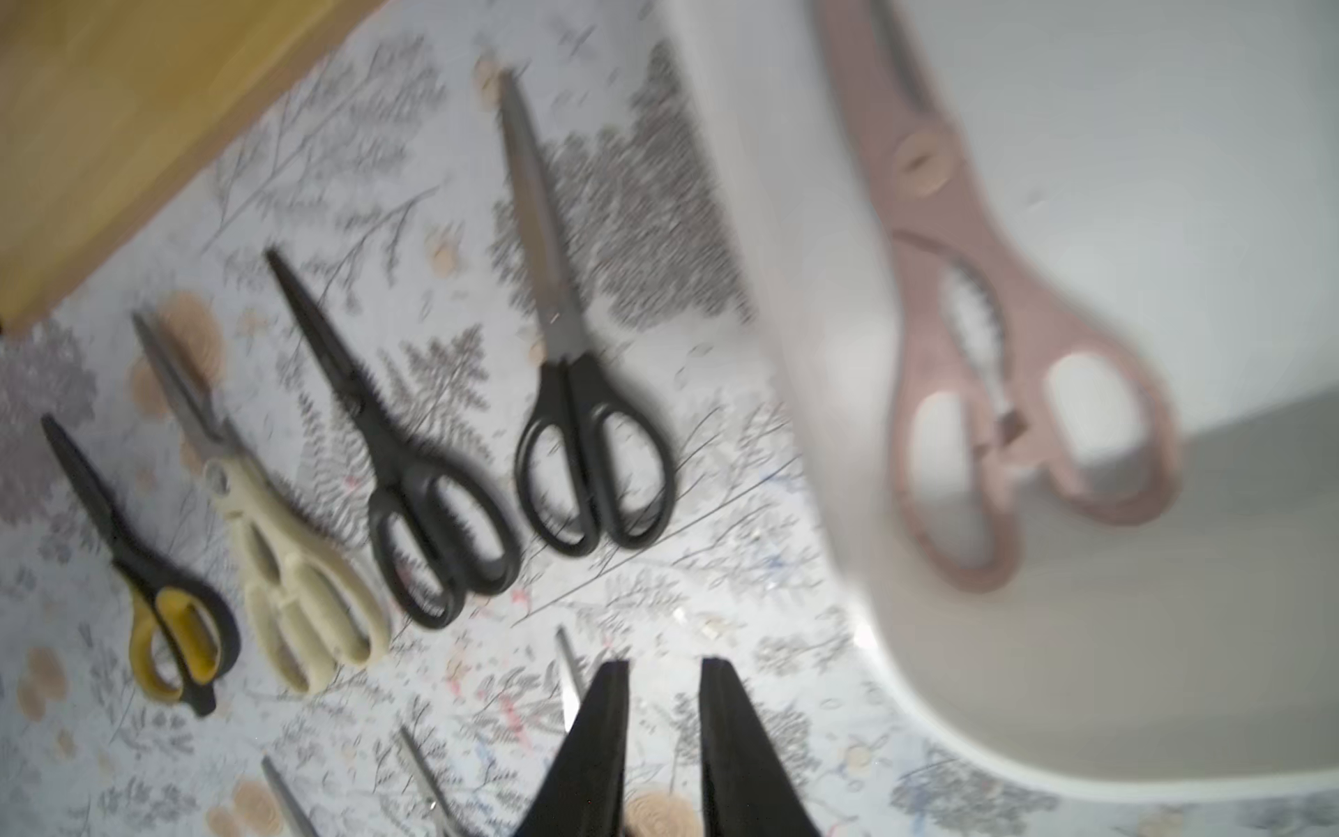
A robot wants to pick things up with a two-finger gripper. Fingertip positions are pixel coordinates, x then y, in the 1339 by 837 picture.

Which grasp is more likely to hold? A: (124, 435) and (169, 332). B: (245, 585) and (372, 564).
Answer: B

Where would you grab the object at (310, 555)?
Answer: [[218, 540], [310, 478]]

